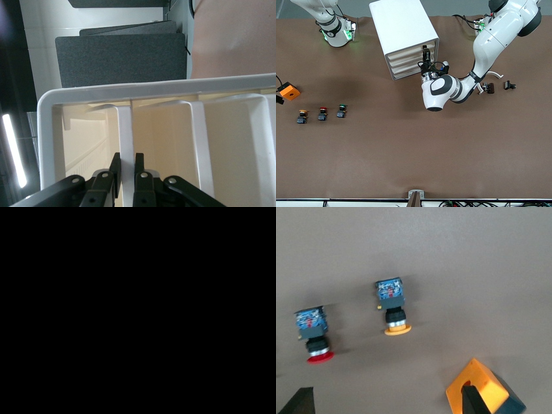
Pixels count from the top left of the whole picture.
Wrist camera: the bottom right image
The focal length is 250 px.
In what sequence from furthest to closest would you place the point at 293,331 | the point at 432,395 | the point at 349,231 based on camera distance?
the point at 432,395
the point at 293,331
the point at 349,231

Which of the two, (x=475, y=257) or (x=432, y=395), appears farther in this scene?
(x=432, y=395)

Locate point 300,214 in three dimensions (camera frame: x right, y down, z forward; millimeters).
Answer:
(-159, -134, 340)

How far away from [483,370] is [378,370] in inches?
6.23

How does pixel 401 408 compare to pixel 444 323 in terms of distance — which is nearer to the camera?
pixel 444 323

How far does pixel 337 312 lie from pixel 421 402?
0.643 feet

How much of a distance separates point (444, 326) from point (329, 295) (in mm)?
178

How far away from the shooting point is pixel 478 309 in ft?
1.270

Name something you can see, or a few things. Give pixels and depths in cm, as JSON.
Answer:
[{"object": "buttons", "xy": [398, 329], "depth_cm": 36.2}]

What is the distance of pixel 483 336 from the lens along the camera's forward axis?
15.63 inches

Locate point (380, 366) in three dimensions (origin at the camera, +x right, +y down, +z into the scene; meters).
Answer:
(-0.052, 0.088, 0.398)

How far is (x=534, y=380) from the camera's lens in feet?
1.375

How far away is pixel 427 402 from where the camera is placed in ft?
1.366

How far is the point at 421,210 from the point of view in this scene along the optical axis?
1.148 feet

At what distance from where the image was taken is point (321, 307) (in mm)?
365

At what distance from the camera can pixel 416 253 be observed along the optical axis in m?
0.363

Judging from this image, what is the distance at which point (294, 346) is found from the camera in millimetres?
382

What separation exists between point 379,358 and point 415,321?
0.269ft
